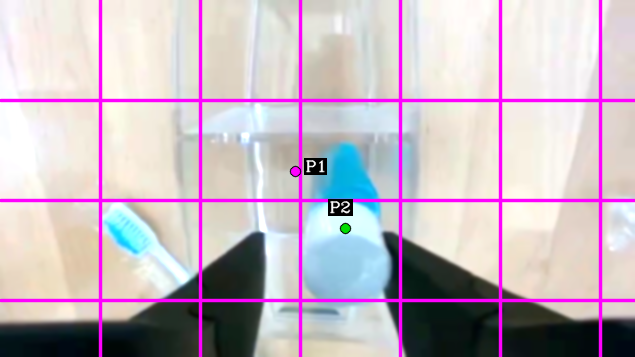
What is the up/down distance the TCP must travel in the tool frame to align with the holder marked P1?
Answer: 0.1 cm up.
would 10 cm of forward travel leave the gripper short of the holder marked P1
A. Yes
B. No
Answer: B
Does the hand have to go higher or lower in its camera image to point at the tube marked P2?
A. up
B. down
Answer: A
